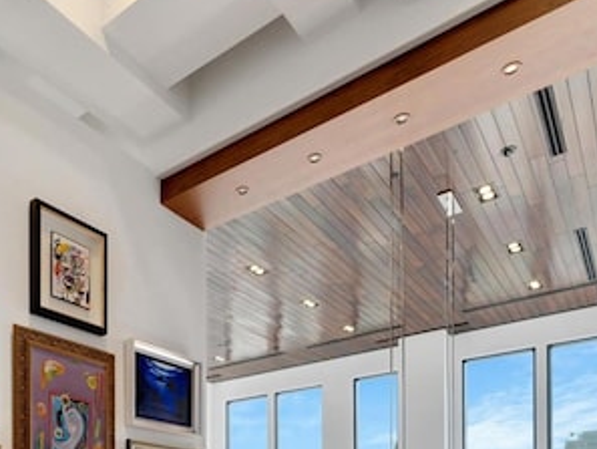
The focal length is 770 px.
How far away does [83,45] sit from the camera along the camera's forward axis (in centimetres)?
311

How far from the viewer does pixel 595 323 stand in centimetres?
713

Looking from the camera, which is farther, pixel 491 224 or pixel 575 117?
pixel 491 224

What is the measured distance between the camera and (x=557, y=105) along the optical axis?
3778 millimetres

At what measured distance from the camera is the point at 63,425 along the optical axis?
3.22m

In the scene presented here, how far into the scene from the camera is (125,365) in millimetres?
3766

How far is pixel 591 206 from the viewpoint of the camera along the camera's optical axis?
487cm

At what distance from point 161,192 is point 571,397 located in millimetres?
4598

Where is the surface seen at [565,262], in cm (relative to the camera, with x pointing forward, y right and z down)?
(593, 189, 29)

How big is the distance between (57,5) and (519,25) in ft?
5.46

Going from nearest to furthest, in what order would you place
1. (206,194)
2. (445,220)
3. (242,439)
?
1. (206,194)
2. (445,220)
3. (242,439)

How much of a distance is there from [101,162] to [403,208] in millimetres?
1869

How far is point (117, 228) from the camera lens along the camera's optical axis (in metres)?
3.88

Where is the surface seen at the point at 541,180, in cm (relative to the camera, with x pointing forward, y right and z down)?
(447, 129, -23)

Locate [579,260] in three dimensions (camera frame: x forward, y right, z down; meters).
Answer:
(5.91, 1.97, 0.27)

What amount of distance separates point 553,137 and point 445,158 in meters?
0.50

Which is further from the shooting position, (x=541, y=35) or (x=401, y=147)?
(x=401, y=147)

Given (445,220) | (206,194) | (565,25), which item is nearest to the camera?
(565,25)

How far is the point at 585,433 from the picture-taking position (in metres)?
7.02

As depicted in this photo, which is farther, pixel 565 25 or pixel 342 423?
pixel 342 423

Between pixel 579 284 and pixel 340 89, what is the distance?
3866 mm

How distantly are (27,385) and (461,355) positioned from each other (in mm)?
5366

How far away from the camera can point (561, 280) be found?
6366 mm
